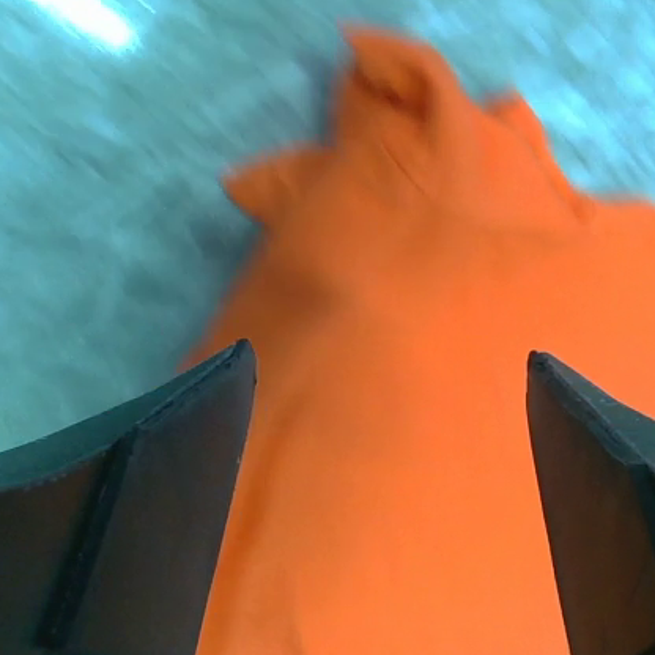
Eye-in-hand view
- the orange cloth seen at column 432, row 252 sideways correction: 0.5 in to the right
- tool tip to the orange cloth seen at column 432, row 252 along axis: 4.1 in
